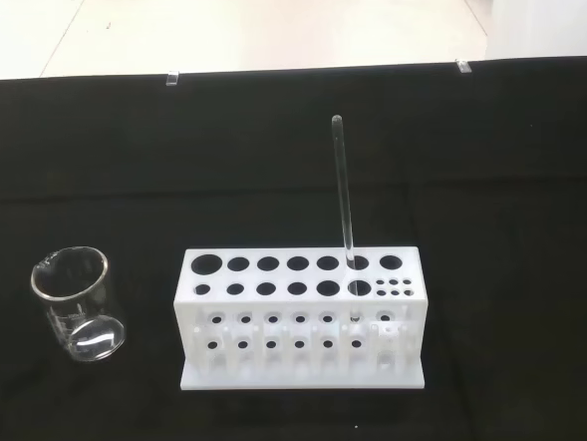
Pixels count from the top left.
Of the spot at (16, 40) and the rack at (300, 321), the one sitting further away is the spot at (16, 40).
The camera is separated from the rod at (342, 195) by 52.4 cm.
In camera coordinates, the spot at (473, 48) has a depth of 252.7 cm.
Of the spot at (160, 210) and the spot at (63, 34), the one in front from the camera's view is the spot at (160, 210).
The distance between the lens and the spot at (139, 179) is 82.9 cm.
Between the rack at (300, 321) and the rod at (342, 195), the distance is 12.5 cm.
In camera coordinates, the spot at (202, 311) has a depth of 55.5 cm.
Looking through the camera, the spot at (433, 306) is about 64.3 cm away.
